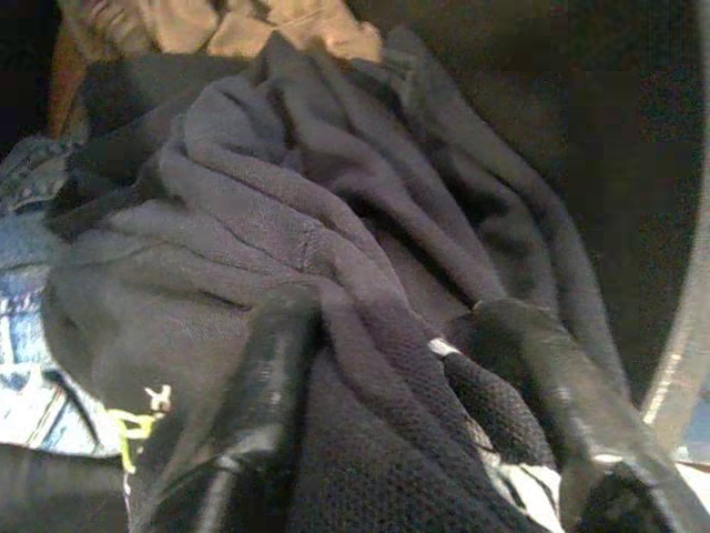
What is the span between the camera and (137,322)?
0.13m

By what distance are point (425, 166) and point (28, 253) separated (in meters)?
0.20

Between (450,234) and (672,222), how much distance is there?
6.3 centimetres

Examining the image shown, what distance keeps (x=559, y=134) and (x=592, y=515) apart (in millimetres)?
136

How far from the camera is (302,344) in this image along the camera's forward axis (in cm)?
8.0

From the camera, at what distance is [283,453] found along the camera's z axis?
6.1 centimetres

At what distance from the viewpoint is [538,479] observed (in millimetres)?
64

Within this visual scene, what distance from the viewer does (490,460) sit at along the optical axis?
0.07 m

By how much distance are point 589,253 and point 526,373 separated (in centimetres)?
7.6

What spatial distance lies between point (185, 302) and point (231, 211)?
29 mm

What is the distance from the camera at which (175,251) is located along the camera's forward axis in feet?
0.44

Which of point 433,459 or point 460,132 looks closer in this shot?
point 433,459

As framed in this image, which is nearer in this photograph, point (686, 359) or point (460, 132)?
point (686, 359)

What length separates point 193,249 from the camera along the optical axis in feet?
0.43

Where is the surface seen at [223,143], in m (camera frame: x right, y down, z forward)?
(-0.044, -0.038, 0.146)

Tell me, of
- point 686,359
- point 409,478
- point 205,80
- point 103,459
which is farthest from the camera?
point 205,80

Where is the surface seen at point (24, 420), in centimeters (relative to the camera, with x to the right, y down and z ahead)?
(-12.8, 6.0, 17.2)

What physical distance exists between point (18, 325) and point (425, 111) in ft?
0.67

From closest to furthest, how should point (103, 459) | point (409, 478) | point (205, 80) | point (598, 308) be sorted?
point (409, 478), point (598, 308), point (103, 459), point (205, 80)

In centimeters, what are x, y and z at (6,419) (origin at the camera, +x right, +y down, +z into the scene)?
(-13.5, 5.9, 17.1)

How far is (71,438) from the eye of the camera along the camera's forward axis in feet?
0.57

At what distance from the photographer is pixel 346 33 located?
8.73 inches
